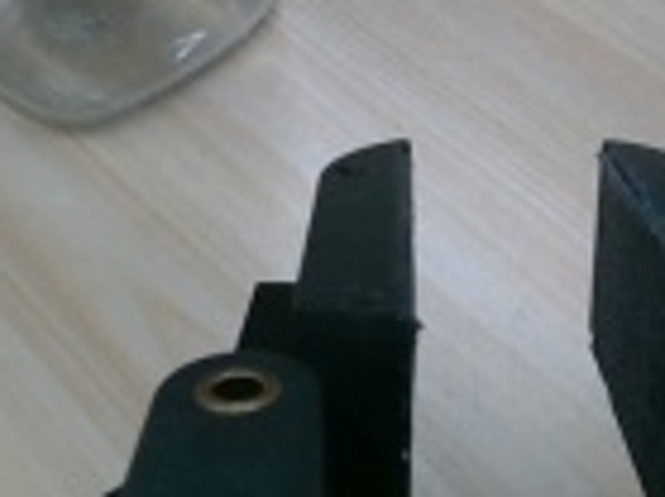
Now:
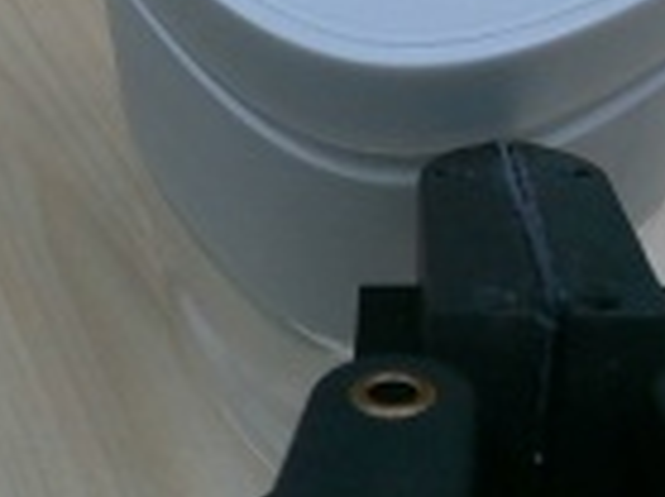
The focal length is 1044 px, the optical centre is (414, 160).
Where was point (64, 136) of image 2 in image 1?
out of view
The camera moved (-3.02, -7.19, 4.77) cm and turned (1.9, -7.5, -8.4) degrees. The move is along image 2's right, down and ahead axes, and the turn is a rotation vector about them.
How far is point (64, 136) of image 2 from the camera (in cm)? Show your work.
Same point in image 1: out of view, so can't triangulate
Depth by eye ≈ 23.4 cm
